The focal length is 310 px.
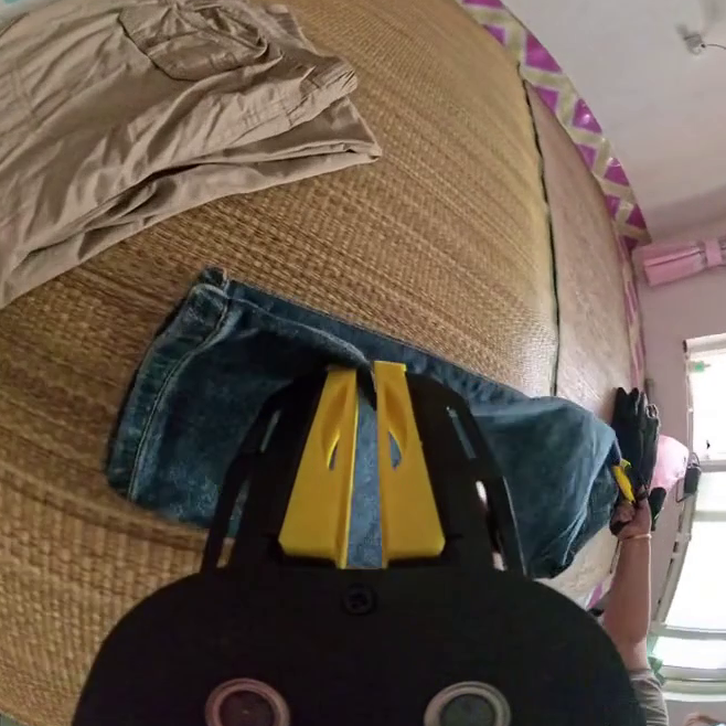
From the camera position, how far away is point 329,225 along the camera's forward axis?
0.404 meters

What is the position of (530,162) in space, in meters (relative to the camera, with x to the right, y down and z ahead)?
(0.640, -0.770, 0.944)

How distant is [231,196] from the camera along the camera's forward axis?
330 mm

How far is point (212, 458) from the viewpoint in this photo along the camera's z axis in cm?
29.2

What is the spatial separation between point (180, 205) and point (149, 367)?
174mm

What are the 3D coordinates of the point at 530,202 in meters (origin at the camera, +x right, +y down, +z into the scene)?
(0.543, -0.523, 0.846)

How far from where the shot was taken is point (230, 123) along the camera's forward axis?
27.8 cm

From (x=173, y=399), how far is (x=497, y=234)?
0.724 metres

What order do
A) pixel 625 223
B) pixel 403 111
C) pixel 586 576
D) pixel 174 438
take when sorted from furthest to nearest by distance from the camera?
1. pixel 625 223
2. pixel 586 576
3. pixel 403 111
4. pixel 174 438

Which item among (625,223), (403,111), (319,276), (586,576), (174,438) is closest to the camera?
(174,438)

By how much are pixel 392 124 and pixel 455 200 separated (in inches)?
8.12

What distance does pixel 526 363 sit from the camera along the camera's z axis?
661 millimetres

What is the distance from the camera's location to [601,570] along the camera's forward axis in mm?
1120

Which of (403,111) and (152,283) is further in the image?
(403,111)

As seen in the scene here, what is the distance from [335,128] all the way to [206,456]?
0.483 meters

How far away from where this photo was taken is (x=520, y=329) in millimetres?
661

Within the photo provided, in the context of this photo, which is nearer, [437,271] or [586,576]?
[437,271]

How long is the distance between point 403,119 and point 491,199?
29.8 centimetres

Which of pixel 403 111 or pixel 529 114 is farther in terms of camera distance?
pixel 529 114

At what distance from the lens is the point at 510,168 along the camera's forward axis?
2.639 feet

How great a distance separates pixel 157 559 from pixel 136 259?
12.80 inches

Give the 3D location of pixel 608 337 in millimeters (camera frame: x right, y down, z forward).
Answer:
(1235, -130, 1270)

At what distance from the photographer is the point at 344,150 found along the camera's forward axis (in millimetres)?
400
